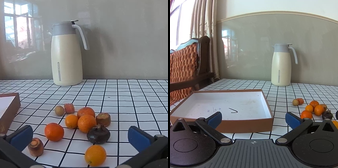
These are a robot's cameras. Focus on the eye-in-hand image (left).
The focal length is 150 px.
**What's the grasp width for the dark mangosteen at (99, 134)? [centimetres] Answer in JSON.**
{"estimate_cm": 4.1}

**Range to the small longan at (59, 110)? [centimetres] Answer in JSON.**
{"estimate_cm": 38.6}

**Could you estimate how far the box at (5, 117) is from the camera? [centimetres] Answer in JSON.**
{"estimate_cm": 32.8}

